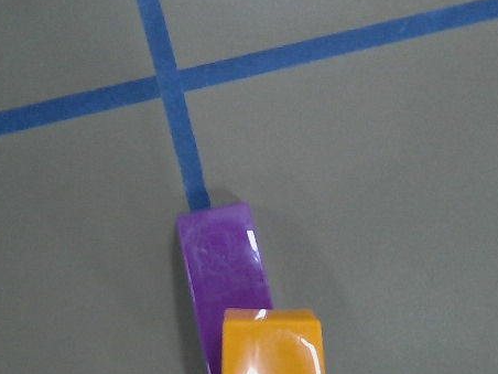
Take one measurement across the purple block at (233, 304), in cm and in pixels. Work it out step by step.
True span ~ 3.0 cm
Endpoints: (195, 312), (270, 297)
Span in the image = sqrt((270 - 195)**2 + (312 - 297)**2) = 76 px
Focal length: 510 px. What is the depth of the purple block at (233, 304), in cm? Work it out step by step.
Depth = focal length * true span / span in the image = 510 * 3.0 / 76 = 20.1 cm
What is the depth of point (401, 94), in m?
0.234
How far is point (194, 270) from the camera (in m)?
0.203
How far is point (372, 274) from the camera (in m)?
0.238
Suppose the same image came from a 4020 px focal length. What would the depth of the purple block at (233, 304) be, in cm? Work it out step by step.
Depth = focal length * true span / span in the image = 4020 * 3.0 / 76 = 158.7 cm
